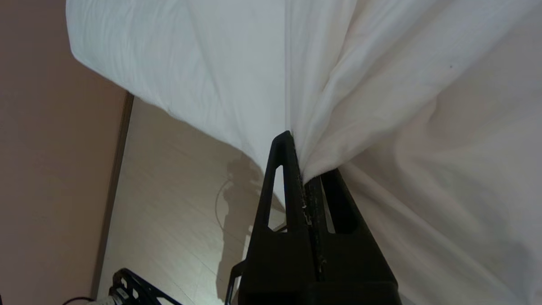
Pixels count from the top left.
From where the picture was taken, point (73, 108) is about 143 cm away.
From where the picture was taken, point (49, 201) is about 153 cm away.
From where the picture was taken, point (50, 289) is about 171 cm away.
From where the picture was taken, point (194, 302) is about 133 cm away.
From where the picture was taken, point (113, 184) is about 176 cm away.
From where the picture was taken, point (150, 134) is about 153 cm away.
